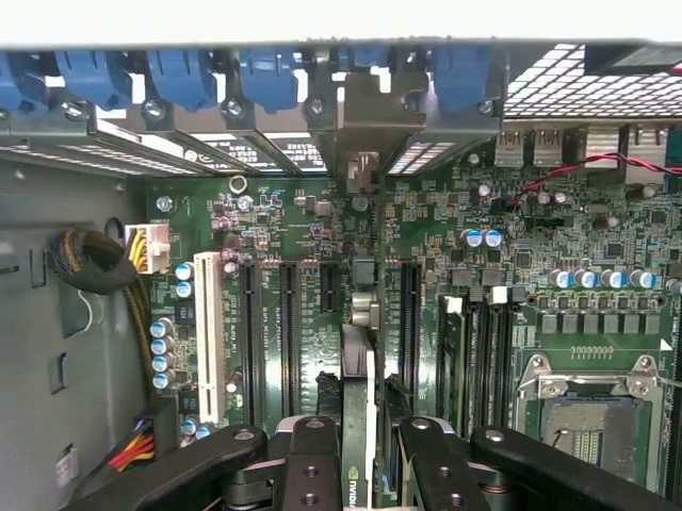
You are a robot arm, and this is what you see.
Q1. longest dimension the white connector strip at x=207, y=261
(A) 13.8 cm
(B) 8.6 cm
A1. B

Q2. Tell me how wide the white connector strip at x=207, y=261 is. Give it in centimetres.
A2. 1.3 cm

